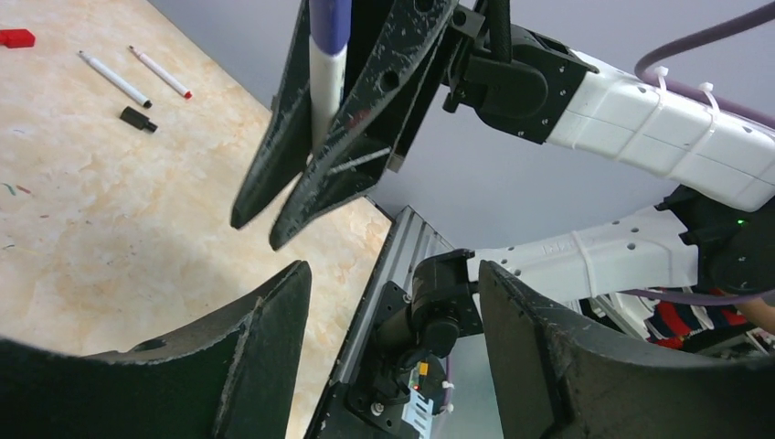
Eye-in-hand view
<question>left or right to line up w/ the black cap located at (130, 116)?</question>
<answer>Left</answer>
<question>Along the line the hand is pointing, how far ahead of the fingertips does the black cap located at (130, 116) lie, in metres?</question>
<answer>0.268 m</answer>
